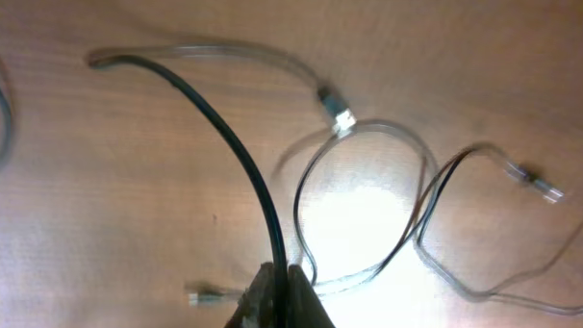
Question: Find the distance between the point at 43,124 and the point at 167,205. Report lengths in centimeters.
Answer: Around 10.5 cm.

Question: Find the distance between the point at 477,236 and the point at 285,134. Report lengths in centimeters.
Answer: Around 21.4 cm.

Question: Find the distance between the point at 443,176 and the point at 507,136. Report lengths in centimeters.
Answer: Around 6.3 cm.

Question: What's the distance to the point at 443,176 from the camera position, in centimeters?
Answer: It's 27.5 cm away.

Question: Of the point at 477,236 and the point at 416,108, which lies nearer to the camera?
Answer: The point at 416,108, by the look of it.

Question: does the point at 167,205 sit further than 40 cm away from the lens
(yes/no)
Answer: no

